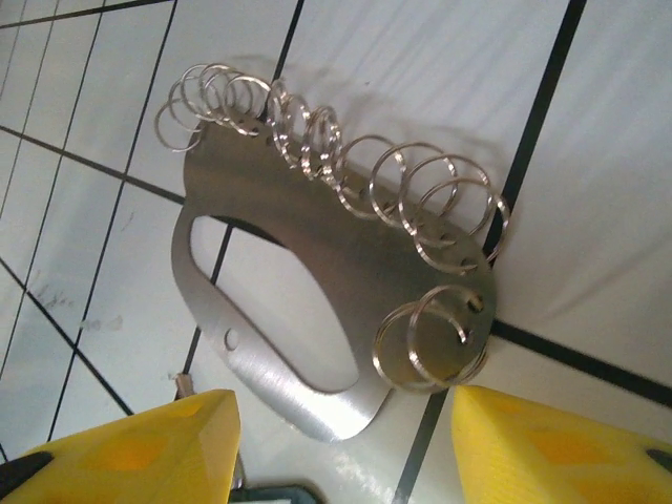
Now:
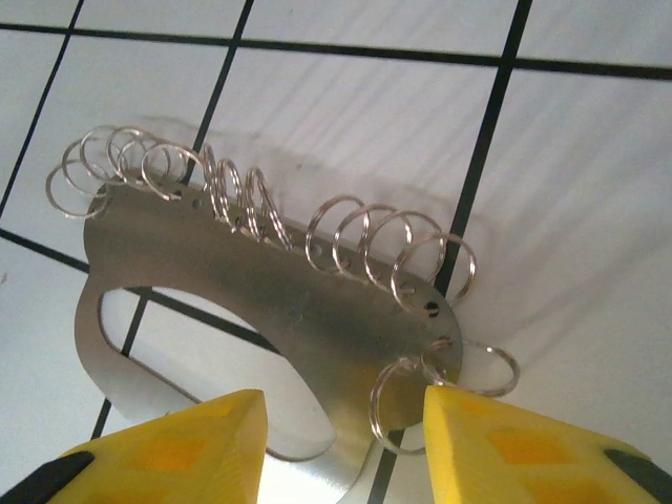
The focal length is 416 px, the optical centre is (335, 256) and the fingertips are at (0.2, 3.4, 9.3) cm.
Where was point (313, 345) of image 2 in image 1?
[351, 286]
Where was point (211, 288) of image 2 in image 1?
[274, 223]
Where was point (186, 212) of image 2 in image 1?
[260, 149]
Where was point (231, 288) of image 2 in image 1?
[290, 224]
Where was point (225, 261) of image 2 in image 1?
[287, 198]
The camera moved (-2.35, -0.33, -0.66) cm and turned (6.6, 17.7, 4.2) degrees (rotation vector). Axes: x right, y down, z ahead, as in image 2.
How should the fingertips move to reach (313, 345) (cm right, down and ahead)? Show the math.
Match in image 1: (351, 286)
Lens distortion: small
Corrected for the turn = (351, 286) rotated by (-6.6, -17.7, -4.2) degrees = (223, 341)
Parallax in x = 223 - 313 = -90 px
Pixels from centre = 223 - 335 = -112 px
Depth = (focal length · move right - pixels from centre · move ahead) / parallax = (416 · (-2.35) - (-112) · (-0.66)) / (-90) = (-977.6 - 73.92) / (-90) = -1051.52 / (-90) = 11.7 cm
Right of the camera = (x - centre x) · depth / focal length = (313 - 335) · 11.7 / 416 = -0.6 cm
Down from the camera = (y - centre y) · depth / focal length = (345 - 256) · 11.7 / 416 = 2.5 cm
From the fingertips = (right, down, depth) - fingertips = (-0.6, 2.5, 11.7) - (0.2, 3.4, 9.3) = (-0.8, -0.9, 2.4) cm
If I closed now, would that point be between the fingertips? no
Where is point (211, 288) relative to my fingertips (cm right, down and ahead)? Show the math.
Match in image 1: (274, 223)
Lens distortion: small
Corrected for the turn = (274, 223) rotated by (-6.6, -17.7, -4.2) degrees = (131, 281)
Parallax in x = 131 - 211 = -80 px
Pixels from centre = 131 - 335 = -204 px
Depth = (focal length · move right - pixels from centre · move ahead) / parallax = (416 · (-2.35) - (-204) · (-0.66)) / (-80) = (-977.6 - 134.64) / (-80) = -1112.24 / (-80) = 13.9 cm
Right of the camera = (x - centre x) · depth / focal length = (211 - 335) · 13.9 / 416 = -4.1 cm
Down from the camera = (y - centre y) · depth / focal length = (288 - 256) · 13.9 / 416 = 1.1 cm
From the fingertips = (right, down, depth) - fingertips = (-4.1, 1.1, 13.9) - (0.2, 3.4, 9.3) = (-4.3, -2.3, 4.6) cm
If I closed now, would that point be between the fingertips? no
